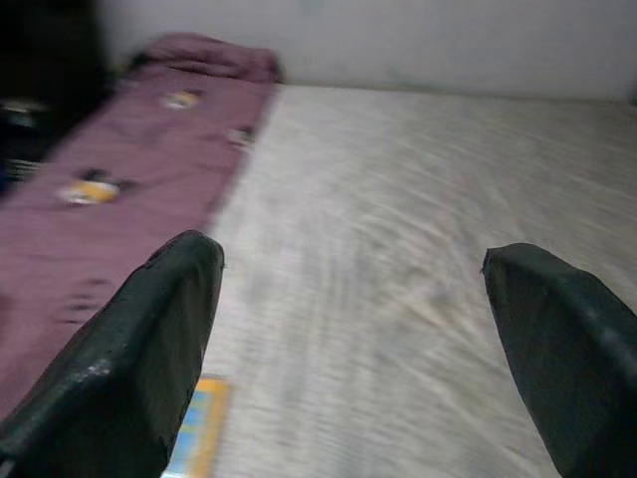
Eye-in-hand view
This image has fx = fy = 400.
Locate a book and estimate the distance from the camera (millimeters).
(198, 429), 446 mm
